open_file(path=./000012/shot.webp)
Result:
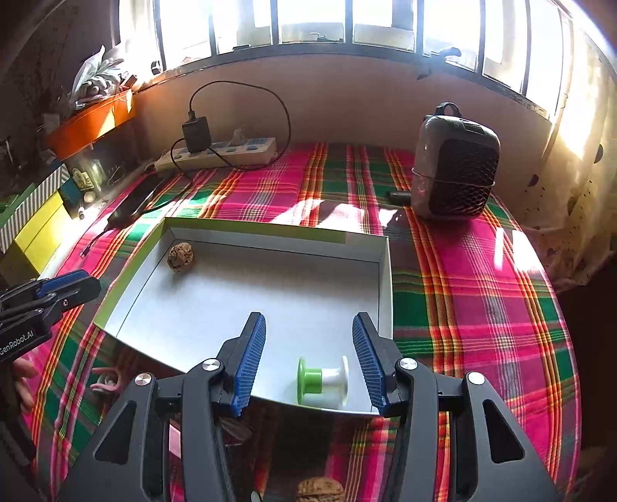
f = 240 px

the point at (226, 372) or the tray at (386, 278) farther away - the tray at (386, 278)
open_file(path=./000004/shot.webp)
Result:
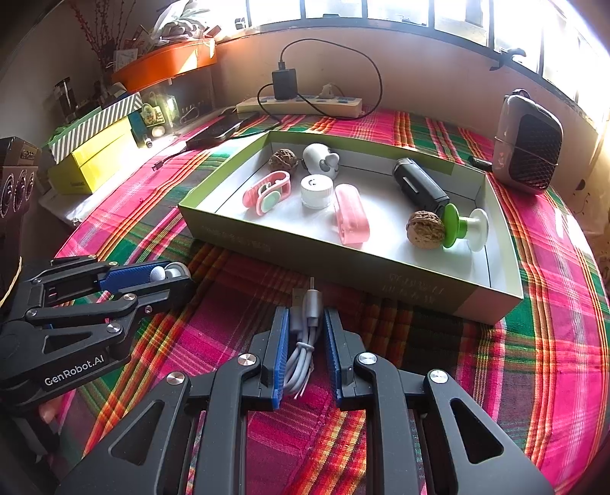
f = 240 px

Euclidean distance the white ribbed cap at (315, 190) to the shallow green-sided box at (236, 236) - 7.2 cm
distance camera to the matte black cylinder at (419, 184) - 17.2 cm
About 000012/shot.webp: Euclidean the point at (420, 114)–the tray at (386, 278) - 39.5 cm
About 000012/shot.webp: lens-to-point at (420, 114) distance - 37.2 cm
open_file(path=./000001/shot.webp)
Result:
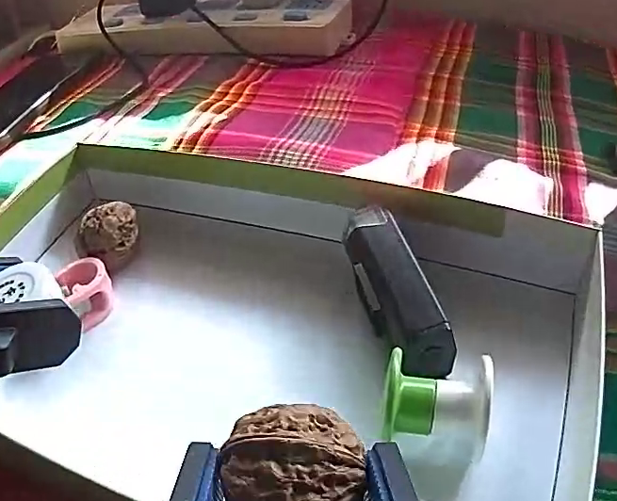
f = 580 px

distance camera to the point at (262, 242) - 25.2 cm
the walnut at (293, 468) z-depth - 10.4 cm
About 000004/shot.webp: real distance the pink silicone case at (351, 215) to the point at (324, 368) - 9.7 cm
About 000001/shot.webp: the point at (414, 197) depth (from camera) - 22.0 cm
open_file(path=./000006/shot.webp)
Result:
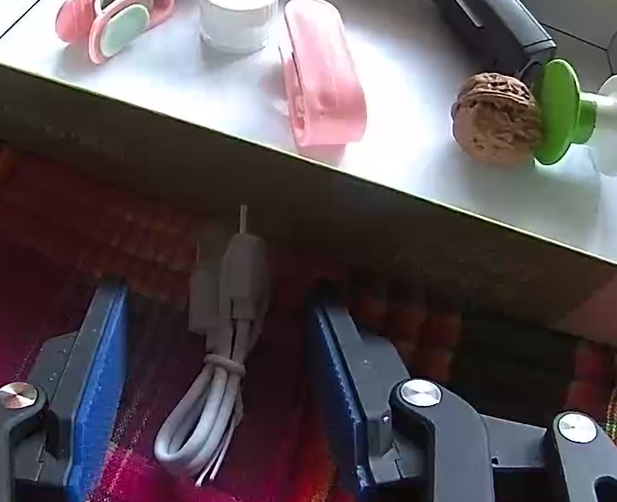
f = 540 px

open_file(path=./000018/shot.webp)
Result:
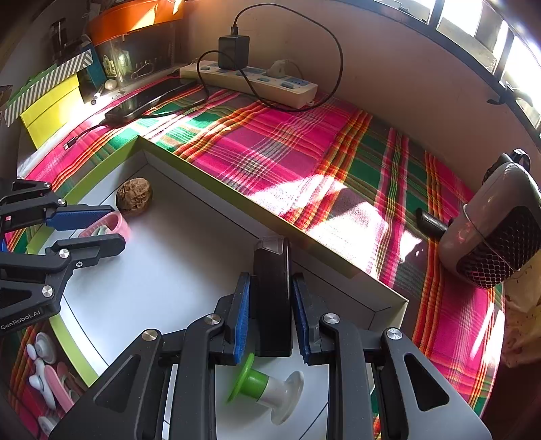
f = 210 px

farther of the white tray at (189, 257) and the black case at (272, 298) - the white tray
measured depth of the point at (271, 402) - 7.5 cm
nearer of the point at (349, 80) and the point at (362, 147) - the point at (362, 147)
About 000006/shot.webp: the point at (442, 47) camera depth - 18.9 cm
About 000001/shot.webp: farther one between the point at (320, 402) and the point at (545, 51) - the point at (545, 51)
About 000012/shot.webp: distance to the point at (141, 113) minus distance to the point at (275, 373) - 25.1 cm
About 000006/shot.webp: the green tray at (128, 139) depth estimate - 12.0 cm
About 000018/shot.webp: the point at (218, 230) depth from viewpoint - 14.5 cm
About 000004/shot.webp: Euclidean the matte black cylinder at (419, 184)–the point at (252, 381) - 18.3 cm
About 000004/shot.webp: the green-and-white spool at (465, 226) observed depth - 14.0 cm
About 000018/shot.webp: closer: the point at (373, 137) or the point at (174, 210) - the point at (174, 210)
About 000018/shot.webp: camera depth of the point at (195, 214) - 15.0 cm
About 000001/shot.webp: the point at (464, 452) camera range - 17.2 cm
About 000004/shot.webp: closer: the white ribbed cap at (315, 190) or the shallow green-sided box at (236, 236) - the shallow green-sided box
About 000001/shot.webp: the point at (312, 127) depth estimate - 33.1 cm
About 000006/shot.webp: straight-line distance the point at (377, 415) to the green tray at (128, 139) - 8.4 cm
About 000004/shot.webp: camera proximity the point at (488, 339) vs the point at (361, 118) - the point at (488, 339)
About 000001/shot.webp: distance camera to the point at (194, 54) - 43.8 cm
